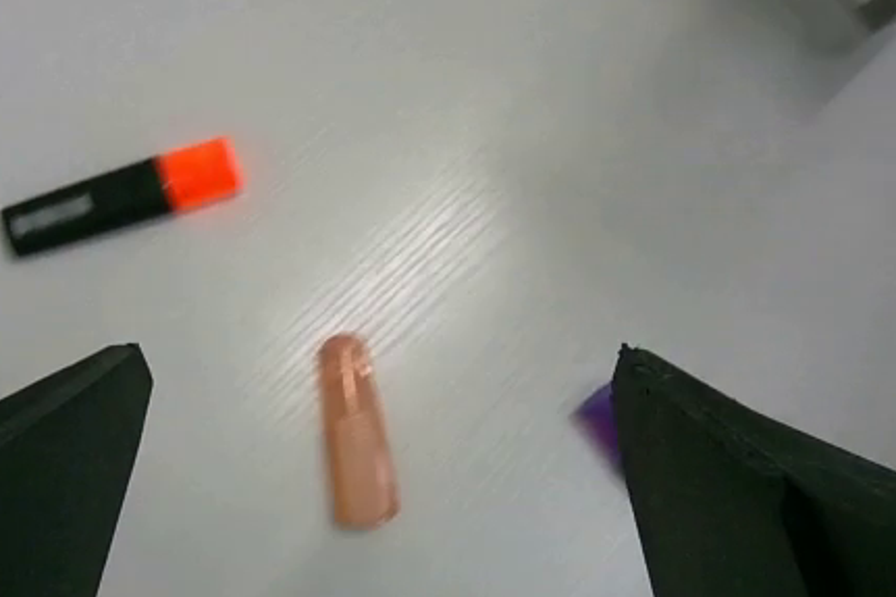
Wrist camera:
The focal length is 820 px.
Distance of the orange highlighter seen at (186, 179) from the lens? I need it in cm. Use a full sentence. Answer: The orange highlighter seen at (186, 179) sits 37 cm from the camera.
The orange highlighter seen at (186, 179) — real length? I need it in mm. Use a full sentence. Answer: The physical length of the orange highlighter seen at (186, 179) comes to roughly 103 mm.
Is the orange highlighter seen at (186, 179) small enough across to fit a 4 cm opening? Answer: yes
